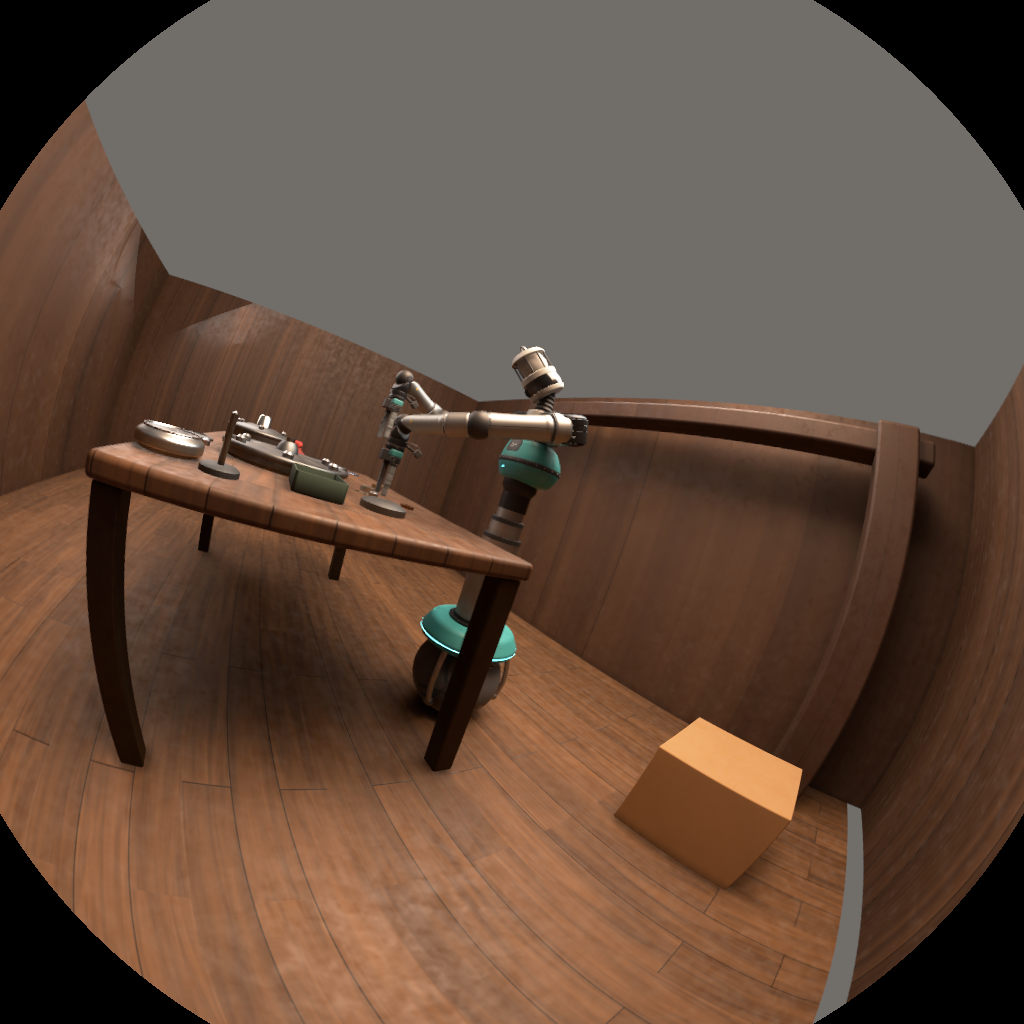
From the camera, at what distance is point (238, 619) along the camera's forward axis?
3.888 ft

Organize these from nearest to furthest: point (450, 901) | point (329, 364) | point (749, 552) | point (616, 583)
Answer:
point (450, 901), point (749, 552), point (616, 583), point (329, 364)

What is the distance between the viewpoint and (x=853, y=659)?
0.875 metres

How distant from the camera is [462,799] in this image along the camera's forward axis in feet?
2.602

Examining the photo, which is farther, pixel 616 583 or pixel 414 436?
pixel 414 436

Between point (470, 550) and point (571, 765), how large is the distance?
968mm

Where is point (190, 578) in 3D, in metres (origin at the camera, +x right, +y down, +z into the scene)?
(-1.582, 0.327, 1.240)

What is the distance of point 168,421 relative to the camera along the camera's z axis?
7.121ft

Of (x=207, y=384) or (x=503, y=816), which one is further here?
(x=207, y=384)

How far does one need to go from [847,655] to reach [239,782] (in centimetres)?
204.7

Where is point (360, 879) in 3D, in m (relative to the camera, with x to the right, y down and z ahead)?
(-0.320, 0.775, 0.417)

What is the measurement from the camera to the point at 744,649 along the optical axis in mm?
1525

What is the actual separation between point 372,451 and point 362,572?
5.110ft

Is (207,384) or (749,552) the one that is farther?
(207,384)

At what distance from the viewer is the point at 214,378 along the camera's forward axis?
7.800ft

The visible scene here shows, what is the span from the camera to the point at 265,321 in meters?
2.534

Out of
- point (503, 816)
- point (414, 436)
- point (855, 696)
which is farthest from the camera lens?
point (414, 436)

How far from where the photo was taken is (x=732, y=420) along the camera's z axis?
1593 mm

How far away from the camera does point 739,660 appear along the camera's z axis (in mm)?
1527

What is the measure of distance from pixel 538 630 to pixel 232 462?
2370 mm

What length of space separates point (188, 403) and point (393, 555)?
3405 millimetres

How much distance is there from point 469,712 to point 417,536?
1.800ft

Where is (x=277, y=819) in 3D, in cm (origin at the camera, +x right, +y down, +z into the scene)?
(-53.5, 70.1, 47.2)
